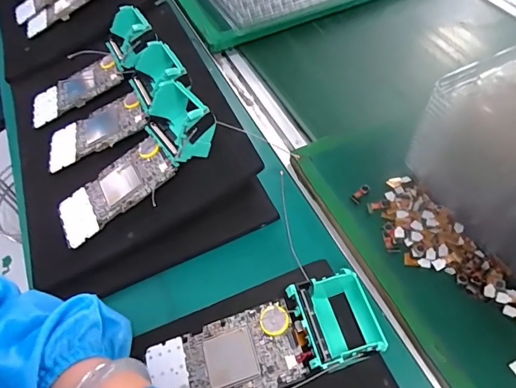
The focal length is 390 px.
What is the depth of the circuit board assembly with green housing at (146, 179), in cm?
39.0
